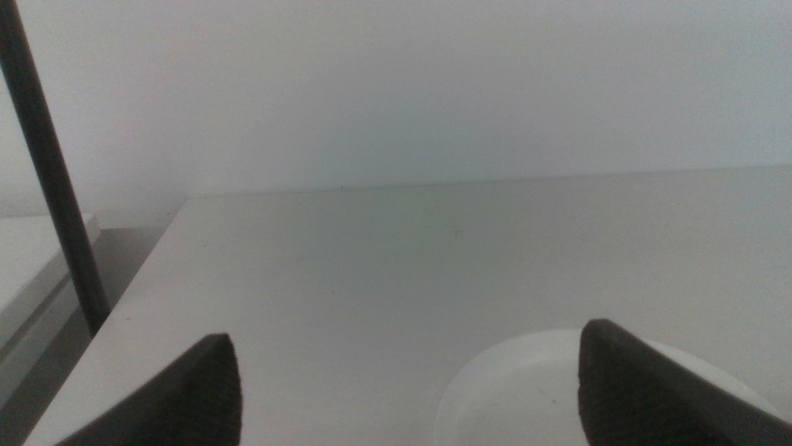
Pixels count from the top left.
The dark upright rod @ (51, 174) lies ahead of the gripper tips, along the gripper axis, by 11 in.
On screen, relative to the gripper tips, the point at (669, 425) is lower.
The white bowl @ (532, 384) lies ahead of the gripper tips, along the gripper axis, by 7 in.
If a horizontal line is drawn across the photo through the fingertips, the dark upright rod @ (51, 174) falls above it.
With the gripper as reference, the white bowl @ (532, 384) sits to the right.
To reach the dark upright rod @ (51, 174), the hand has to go left.
